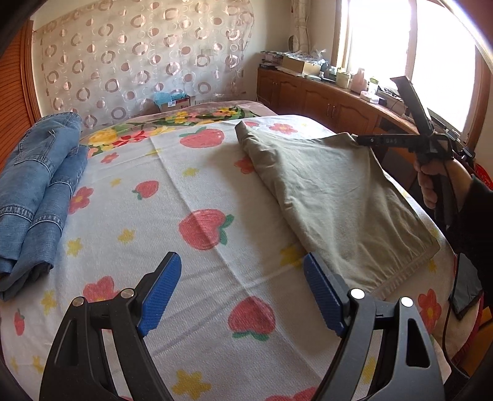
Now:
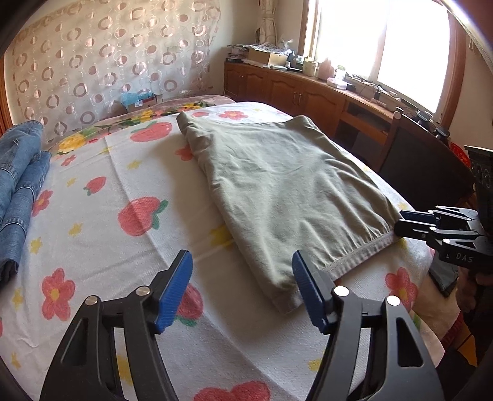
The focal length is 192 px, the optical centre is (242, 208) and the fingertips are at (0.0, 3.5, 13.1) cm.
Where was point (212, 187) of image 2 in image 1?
[284, 206]
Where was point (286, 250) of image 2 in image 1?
[351, 269]
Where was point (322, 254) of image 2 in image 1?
[378, 274]
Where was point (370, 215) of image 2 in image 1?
[410, 237]
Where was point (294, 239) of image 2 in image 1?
[355, 259]
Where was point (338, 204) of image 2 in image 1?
[386, 228]
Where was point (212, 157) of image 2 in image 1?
[281, 175]
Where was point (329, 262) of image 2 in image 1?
[384, 280]
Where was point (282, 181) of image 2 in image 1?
[341, 202]
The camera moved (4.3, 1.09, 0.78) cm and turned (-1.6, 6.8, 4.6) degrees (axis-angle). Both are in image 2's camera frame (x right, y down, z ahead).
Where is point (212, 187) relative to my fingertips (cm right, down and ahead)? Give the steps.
Match in image 1: (284, 206)
Lens distortion: small
With the camera's turn undone = (284, 206) rotated by (1.6, -6.8, -4.6) degrees = (260, 198)
Parallax in x = 260 - 212 = 48 px
Pixels from centre = 260 - 242 = 18 px
Depth = (focal length * move right - pixels from centre * move ahead) / parallax = (192 * 4.3 - 18 * 0.78) / 48 = (825.6 - 14.04) / 48 = 811.56 / 48 = 16.9 cm
Right of the camera = (x - centre x) * depth / focal length = (212 - 242) * 16.9 / 192 = -2.6 cm
Down from the camera = (y - centre y) * depth / focal length = (187 - 208) * 16.9 / 192 = -1.8 cm
Offset = (right, down, depth) - fingertips = (-2.6, -1.8, 16.9) - (0.0, 3.5, 13.1) = (-2.6, -5.3, 3.8) cm
Between the fingers? no
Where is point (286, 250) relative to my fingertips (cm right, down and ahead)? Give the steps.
Match in image 1: (351, 269)
Lens distortion: too large to triangulate
Estimated depth ~ 14.2 cm
Right of the camera ~ 3.4 cm
Down from the camera ~ 3.2 cm
Offset = (right, down, depth) - fingertips = (3.4, 3.2, 14.2) - (0.0, 3.5, 13.1) = (3.4, -0.3, 1.1) cm
Between the fingers? maybe
